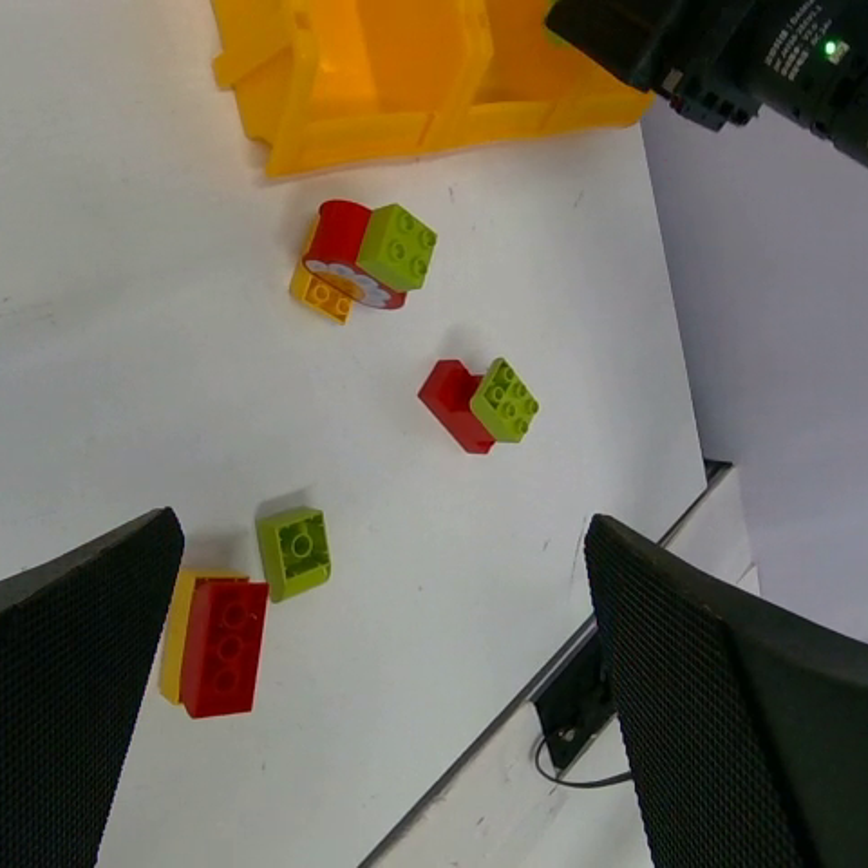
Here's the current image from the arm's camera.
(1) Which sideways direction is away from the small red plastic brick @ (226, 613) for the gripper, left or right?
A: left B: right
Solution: B
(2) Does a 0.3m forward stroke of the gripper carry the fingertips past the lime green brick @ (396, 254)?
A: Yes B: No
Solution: A
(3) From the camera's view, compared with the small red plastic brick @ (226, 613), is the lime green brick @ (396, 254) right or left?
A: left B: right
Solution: B
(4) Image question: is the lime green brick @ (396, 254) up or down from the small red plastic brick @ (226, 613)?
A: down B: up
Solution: B
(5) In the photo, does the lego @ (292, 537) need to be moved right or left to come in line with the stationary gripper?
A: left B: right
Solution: B
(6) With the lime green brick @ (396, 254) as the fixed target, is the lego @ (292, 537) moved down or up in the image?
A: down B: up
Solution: B
